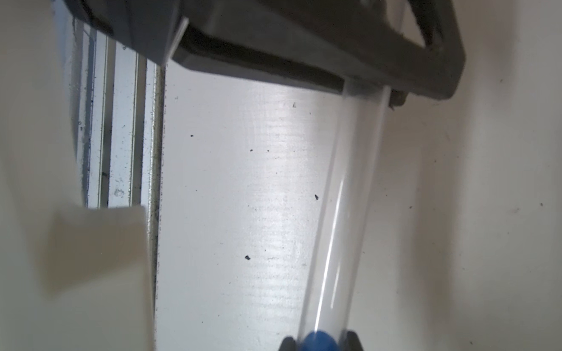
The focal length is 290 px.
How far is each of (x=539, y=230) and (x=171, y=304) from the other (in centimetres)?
22.6

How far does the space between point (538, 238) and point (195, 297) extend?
20.4 centimetres

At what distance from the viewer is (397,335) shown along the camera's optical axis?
14.9 cm

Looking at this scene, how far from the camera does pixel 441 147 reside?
0.148m

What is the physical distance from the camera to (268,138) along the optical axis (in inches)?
7.30

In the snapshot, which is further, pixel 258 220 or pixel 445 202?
pixel 258 220

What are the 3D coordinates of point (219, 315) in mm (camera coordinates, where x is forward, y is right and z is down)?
(190, -39, 87)

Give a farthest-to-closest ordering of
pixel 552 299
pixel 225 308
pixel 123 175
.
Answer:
pixel 123 175 → pixel 225 308 → pixel 552 299

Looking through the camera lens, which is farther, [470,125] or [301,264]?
[301,264]

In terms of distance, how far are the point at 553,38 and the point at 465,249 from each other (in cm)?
10.9

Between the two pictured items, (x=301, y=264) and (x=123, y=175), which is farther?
(x=123, y=175)

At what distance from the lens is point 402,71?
73 mm

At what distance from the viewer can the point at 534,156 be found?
5.17 inches

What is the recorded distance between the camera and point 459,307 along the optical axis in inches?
5.47

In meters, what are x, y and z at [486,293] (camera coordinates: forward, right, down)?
(0.135, 0.107, 0.058)

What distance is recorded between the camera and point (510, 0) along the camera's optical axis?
0.140 m

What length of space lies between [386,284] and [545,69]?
13.2cm

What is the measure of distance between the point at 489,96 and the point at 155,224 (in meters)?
0.223

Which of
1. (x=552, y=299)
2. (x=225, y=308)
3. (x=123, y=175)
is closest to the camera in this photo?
(x=552, y=299)

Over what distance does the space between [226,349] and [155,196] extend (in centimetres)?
11.0

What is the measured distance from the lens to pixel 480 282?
0.447 ft

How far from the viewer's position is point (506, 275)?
13.2 cm

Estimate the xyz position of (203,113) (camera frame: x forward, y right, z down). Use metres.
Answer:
(0.205, -0.052, -0.039)
